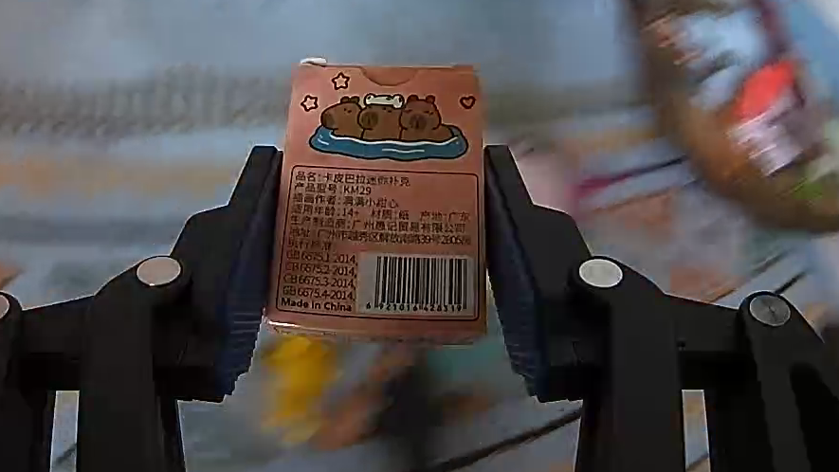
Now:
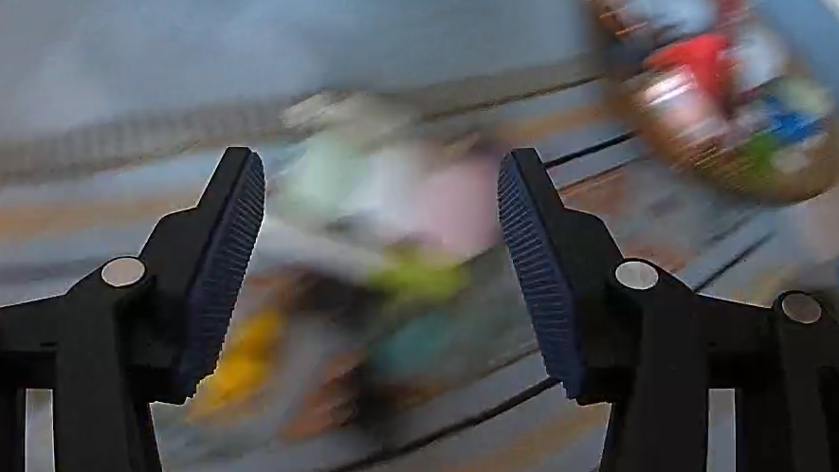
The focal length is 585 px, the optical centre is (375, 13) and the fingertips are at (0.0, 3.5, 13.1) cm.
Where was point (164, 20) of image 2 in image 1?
out of view
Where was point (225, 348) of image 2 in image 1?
[258, 347]
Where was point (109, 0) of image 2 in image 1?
out of view
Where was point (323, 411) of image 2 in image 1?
[360, 419]
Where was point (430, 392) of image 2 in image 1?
[475, 405]
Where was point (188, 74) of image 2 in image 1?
[237, 44]
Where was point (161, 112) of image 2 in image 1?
[206, 79]
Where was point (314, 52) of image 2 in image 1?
[371, 40]
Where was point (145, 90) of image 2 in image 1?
[191, 55]
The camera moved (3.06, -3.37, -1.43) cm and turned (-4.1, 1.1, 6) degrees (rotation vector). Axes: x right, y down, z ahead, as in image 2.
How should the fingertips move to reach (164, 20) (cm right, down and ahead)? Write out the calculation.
In image 1: out of view, so can't triangulate
Depth by eye ≈ 35.4 cm
Right of the camera ≈ -13.4 cm
Down from the camera ≈ 0.5 cm
Offset = (right, down, depth) − fingertips = (-13.4, 0.5, 35.4) − (0.0, 3.5, 13.1) = (-13.4, -3.0, 22.3) cm
Between the fingers? no
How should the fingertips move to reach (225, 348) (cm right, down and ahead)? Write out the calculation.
In image 1: (258, 347)
Lens distortion: too large to triangulate
Depth by eye ≈ 23.0 cm
Right of the camera ≈ -6.9 cm
Down from the camera ≈ 15.4 cm
Offset = (right, down, depth) − fingertips = (-6.9, 15.4, 23.0) − (0.0, 3.5, 13.1) = (-6.9, 11.9, 9.9) cm
Between the fingers? no
